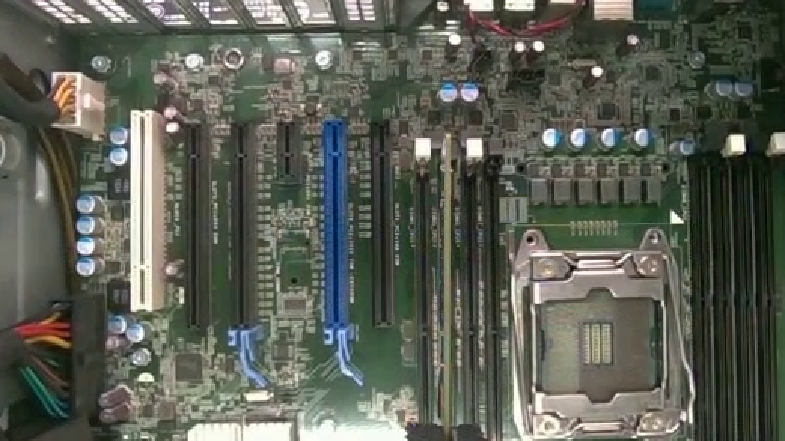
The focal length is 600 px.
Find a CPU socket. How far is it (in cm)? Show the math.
Position in the image: (601, 371)
Endpoints: (598, 250), (603, 436)
Apparent span = √((603 − 598)² + (436 − 250)²) = 186 px
Actual span ≈ 8.3 cm
Distance from the camera = focal length × actual span ÷ apparent span = 600 × 8.3 ÷ 186 = 26.8 cm
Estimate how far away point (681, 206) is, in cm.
27.1
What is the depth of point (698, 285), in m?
0.27
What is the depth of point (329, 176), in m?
0.27
